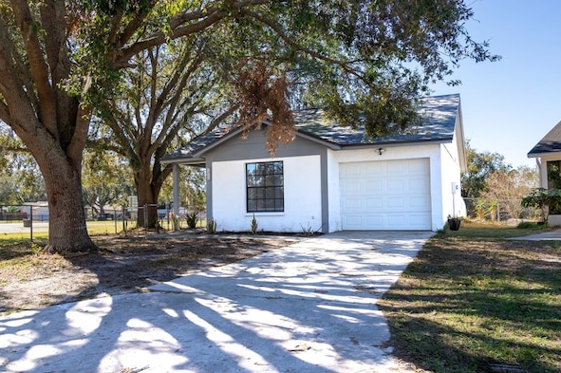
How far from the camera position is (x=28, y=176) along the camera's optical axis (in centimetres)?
2132

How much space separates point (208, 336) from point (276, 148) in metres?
10.0

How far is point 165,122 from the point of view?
19656mm

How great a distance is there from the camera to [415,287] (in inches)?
244

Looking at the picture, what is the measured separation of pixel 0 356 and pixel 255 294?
3056 millimetres

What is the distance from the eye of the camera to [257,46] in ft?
39.9

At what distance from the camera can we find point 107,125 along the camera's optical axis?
729 inches

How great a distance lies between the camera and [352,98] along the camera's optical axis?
1182 cm

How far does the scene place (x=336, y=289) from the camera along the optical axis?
615cm

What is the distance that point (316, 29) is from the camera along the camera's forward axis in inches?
391

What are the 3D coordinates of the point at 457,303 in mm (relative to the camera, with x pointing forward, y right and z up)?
(5273, 2161, -1430)

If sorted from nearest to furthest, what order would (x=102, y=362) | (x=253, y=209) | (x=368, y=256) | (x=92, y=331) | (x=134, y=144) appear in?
(x=102, y=362), (x=92, y=331), (x=368, y=256), (x=253, y=209), (x=134, y=144)

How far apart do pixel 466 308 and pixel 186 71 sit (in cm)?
1576

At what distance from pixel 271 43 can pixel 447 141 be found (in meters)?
6.11

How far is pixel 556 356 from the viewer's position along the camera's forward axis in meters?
3.49

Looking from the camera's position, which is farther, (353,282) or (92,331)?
(353,282)

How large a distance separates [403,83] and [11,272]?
932 cm

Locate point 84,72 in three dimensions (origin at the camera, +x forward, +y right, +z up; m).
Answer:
(8.86, -4.01, 2.33)

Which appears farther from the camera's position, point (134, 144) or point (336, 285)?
point (134, 144)

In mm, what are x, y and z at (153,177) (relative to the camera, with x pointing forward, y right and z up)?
(20537, -6062, 404)

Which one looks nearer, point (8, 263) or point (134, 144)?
point (8, 263)

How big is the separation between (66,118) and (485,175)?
29.9 meters

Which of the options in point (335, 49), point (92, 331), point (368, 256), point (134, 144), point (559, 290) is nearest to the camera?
point (92, 331)
